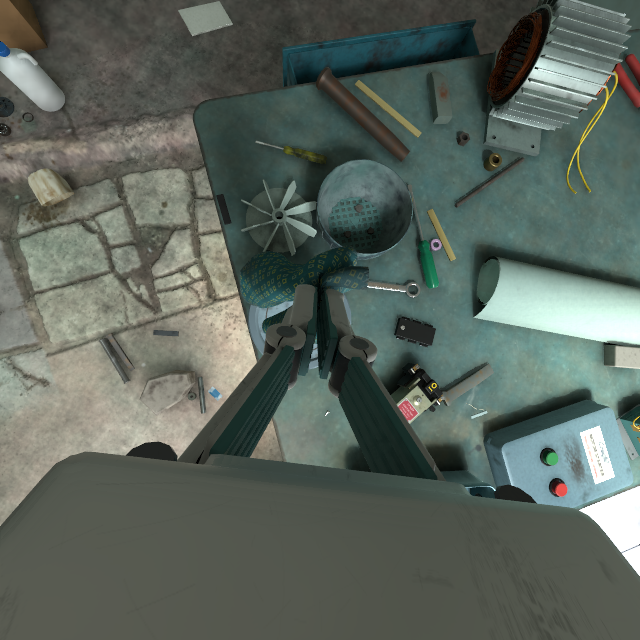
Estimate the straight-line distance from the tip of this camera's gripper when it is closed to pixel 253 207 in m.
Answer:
0.391

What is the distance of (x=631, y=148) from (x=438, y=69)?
1.407 ft

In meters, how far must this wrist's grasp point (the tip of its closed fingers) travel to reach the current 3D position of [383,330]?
0.365

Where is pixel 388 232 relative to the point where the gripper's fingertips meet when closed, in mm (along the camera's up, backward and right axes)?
(153, -351, 123)

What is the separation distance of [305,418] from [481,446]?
319 millimetres

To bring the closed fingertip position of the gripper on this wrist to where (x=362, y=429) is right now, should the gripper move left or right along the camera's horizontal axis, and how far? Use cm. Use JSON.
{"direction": "right", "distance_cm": 1.7}

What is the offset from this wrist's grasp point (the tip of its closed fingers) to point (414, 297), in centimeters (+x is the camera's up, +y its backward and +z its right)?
(3.8, -35.7, 17.1)

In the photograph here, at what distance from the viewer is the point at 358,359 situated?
119mm

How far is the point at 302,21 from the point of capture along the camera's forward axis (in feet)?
4.617

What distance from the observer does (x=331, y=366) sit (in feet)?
0.480

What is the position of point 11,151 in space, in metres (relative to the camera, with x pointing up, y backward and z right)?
(0.684, -1.201, -1.252)

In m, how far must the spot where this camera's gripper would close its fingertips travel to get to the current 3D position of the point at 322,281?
0.022

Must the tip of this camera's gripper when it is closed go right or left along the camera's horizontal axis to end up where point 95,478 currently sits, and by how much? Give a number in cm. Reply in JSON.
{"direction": "left", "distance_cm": 3.1}

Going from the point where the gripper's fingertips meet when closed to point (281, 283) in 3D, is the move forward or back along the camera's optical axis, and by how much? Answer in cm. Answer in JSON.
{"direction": "forward", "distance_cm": 3.1}

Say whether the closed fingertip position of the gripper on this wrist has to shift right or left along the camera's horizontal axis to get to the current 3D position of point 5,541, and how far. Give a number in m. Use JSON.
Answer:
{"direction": "left", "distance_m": 0.036}

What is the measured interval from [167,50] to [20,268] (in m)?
1.141

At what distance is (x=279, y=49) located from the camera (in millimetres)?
1386

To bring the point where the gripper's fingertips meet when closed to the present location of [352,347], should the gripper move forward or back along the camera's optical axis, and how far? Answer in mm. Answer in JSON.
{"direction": "back", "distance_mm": 48}

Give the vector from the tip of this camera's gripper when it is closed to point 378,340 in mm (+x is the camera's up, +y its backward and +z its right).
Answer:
(-38, -344, 104)

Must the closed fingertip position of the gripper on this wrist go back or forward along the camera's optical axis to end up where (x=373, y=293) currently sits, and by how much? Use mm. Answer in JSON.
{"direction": "forward", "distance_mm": 349}
